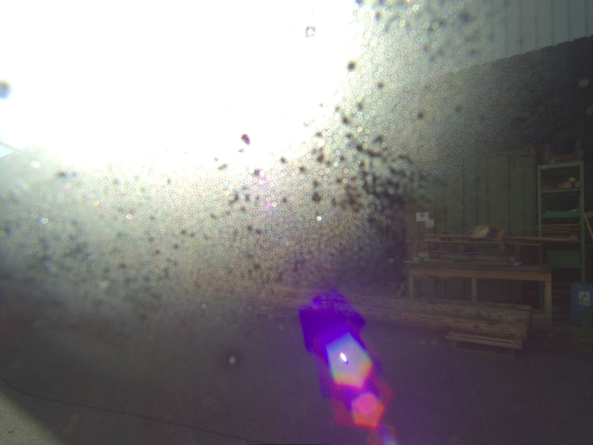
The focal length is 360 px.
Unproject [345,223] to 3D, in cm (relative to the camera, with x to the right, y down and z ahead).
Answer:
(154, 2, 1155)

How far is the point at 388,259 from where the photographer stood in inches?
373

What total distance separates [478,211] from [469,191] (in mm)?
413

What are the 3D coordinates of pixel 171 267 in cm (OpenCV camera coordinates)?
(-401, 140, 1157)

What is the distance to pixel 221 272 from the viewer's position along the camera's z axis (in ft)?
37.6

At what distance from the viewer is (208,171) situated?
2033 centimetres

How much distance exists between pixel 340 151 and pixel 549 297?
33.2 feet

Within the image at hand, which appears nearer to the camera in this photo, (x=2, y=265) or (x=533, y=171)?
(x=533, y=171)

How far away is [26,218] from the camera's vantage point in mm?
17608

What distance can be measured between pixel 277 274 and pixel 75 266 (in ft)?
32.8

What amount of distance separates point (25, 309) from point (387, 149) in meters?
12.9

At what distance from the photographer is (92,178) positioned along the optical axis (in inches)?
911

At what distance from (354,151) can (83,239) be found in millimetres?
11520

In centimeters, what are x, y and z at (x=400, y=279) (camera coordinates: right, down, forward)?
(276, 145, 967)

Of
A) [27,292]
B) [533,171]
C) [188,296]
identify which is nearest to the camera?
[533,171]

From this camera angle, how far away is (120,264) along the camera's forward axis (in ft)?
50.8

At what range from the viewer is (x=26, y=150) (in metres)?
17.5

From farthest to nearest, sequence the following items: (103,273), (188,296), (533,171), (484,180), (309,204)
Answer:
(103,273)
(309,204)
(188,296)
(484,180)
(533,171)

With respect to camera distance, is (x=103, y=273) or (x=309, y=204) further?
(x=103, y=273)

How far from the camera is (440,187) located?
783 centimetres

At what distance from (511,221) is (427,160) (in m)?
2.21

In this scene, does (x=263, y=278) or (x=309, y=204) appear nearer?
(x=263, y=278)

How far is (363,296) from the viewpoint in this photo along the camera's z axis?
8.42 m
